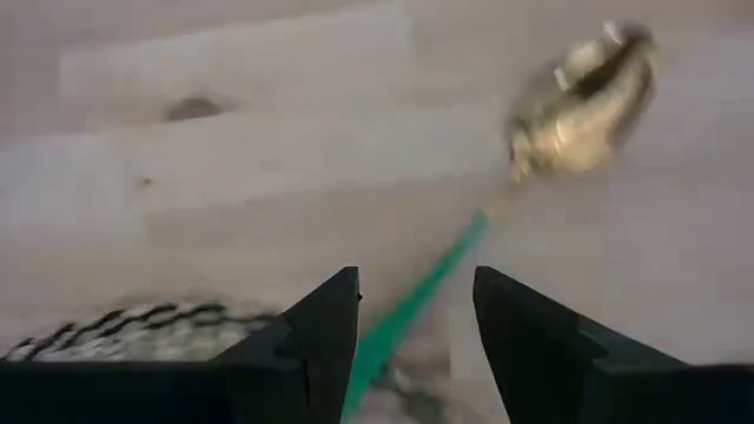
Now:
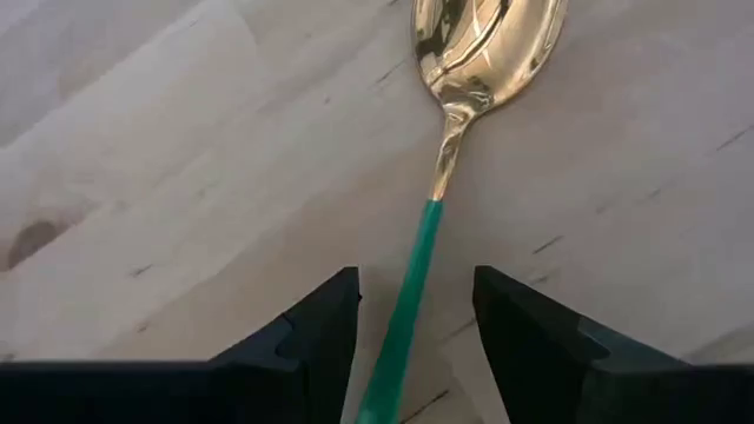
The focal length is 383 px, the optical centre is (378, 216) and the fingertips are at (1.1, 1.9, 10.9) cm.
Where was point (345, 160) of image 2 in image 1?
[440, 161]
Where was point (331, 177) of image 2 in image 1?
[425, 167]
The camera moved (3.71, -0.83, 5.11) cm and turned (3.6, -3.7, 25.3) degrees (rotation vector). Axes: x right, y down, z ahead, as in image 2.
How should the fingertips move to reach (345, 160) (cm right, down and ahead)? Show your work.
In image 1: (440, 161)
Lens distortion: small
Without the rotation = (440, 161) rotated by (-3.6, 3.7, -25.3) degrees = (440, 158)
Parallax in x = 440 − 345 = 95 px
Pixels from centre = 440 − 378 = 62 px
Depth = (focal length × move right − pixels from centre × move ahead) ÷ parallax = (383 × 3.71 − 62 × 5.11) ÷ 95 = (1420.93 − 316.82) ÷ 95 = 1104.11 ÷ 95 = 11.6 cm
Right of the camera = (x − centre x) × depth ÷ focal length = (345 − 378) × 11.6 ÷ 383 = -1.0 cm
Down from the camera = (y − centre y) × depth ÷ focal length = (160 − 216) × 11.6 ÷ 383 = -1.7 cm
Offset = (right, down, depth) − fingertips = (-1.0, -1.7, 11.6) − (1.1, 1.9, 10.9) = (-2.1, -3.6, 0.7) cm
Between the fingers? no
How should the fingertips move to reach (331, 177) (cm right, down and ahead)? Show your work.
In image 1: (425, 167)
Lens distortion: small
Without the rotation = (425, 167) rotated by (-3.6, 3.7, -25.3) degrees = (429, 170)
Parallax in x = 429 − 331 = 98 px
Pixels from centre = 429 − 378 = 51 px
Depth = (focal length × move right − pixels from centre × move ahead) ÷ parallax = (383 × 3.71 − 51 × 5.11) ÷ 98 = (1420.93 − 260.61) ÷ 98 = 1160.32 ÷ 98 = 11.8 cm
Right of the camera = (x − centre x) × depth ÷ focal length = (331 − 378) × 11.8 ÷ 383 = -1.4 cm
Down from the camera = (y − centre y) × depth ÷ focal length = (177 − 216) × 11.8 ÷ 383 = -1.2 cm
Offset = (right, down, depth) − fingertips = (-1.4, -1.2, 11.8) − (1.1, 1.9, 10.9) = (-2.5, -3.1, 0.9) cm
Between the fingers? no
